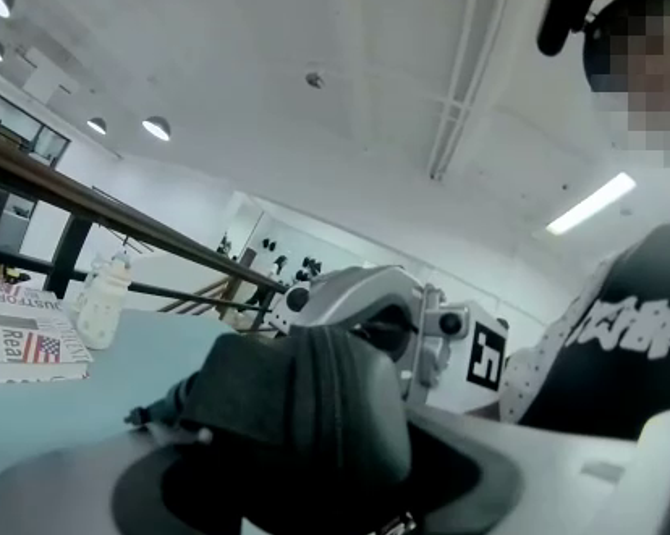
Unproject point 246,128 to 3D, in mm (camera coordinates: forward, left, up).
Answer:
(4348, 1711, 2804)

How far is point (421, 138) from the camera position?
3.241 m

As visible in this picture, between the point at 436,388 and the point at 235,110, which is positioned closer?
the point at 436,388

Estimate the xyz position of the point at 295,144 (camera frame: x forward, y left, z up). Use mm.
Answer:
(4100, 684, 2212)

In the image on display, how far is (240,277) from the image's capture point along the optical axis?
1.320 m

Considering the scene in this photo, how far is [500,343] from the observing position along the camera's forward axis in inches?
7.76

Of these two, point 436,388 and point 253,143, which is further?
point 253,143

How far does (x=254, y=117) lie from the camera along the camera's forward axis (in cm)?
417.0

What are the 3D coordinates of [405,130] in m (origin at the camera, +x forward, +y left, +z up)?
(3.248, -1.024, 1.986)

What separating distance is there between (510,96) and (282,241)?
16.849ft

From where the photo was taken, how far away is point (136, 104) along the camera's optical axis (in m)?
4.059

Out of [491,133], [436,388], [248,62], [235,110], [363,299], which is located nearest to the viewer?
[363,299]

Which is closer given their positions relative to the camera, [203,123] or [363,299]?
[363,299]

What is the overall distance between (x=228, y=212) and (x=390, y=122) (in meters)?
3.250

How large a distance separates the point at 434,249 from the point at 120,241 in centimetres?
648.7

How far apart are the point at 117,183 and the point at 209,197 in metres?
3.559

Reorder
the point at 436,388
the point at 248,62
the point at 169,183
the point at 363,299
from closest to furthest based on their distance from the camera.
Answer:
the point at 363,299, the point at 436,388, the point at 248,62, the point at 169,183

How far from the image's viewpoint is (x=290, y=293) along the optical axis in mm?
1730

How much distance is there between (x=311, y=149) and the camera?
158.70 inches

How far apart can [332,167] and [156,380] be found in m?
4.018

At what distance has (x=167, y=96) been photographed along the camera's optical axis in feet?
12.591

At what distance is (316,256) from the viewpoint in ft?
18.732

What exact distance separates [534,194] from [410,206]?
178.2 centimetres
